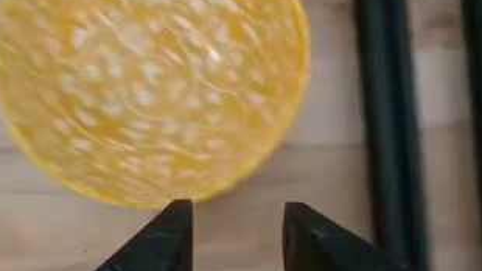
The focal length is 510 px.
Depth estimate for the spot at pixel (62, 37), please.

Around 195 millimetres.

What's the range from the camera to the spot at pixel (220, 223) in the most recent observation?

It's 244 millimetres away.

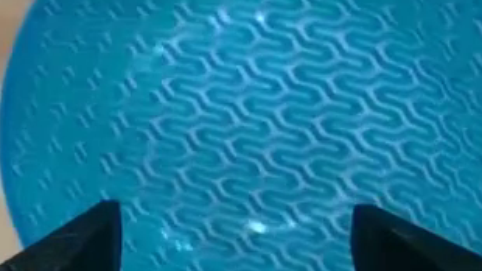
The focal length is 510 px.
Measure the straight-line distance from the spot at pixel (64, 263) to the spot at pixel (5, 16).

~141 millimetres

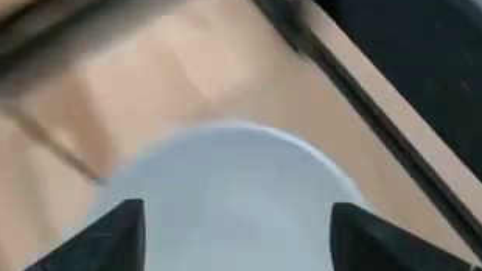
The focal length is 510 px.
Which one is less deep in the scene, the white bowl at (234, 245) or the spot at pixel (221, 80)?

The white bowl at (234, 245) is nearer the lens.

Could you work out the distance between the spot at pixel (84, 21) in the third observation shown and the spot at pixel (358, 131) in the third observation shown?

Close to 335 millimetres.

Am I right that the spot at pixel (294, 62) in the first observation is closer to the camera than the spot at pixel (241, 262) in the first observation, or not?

Yes

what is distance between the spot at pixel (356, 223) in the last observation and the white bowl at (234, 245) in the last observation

It comes to 188 millimetres.

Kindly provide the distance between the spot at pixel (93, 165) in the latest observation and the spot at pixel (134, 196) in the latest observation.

My estimate is 215 millimetres.

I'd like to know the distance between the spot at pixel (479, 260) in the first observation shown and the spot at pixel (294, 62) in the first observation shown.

approx 138 millimetres

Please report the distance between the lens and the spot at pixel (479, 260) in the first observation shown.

Depth: 250 millimetres.

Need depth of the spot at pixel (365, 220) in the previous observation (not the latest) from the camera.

Maybe 98 millimetres.

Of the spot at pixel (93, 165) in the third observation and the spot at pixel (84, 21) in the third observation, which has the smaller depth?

The spot at pixel (93, 165) in the third observation is nearer.

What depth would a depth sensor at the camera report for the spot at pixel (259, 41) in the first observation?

That's 201 millimetres.

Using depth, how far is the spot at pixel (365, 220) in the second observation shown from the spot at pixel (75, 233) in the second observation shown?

I get 54 millimetres.

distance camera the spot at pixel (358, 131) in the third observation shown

Somewhere near 378 millimetres.

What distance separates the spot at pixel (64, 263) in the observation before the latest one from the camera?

The camera is 72 millimetres from the spot at pixel (64, 263) in the observation before the latest one.

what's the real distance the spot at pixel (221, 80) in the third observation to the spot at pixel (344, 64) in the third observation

Around 117 millimetres, point to point.

